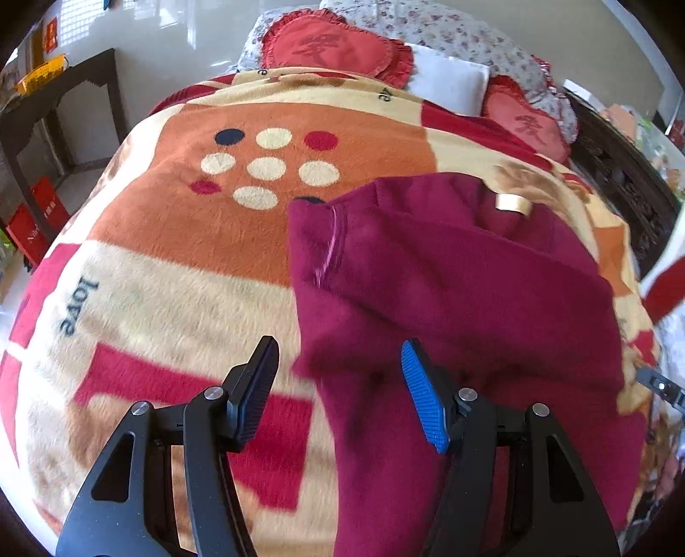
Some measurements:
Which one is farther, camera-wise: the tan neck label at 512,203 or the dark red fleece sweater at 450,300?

The tan neck label.

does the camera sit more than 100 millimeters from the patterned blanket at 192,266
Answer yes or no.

Yes.

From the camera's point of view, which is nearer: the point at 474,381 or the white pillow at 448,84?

The point at 474,381.

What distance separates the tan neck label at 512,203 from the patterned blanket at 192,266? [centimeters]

30.7 centimeters.

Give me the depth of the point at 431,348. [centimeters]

14.5 centimeters.

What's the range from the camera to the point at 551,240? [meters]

0.222 meters.

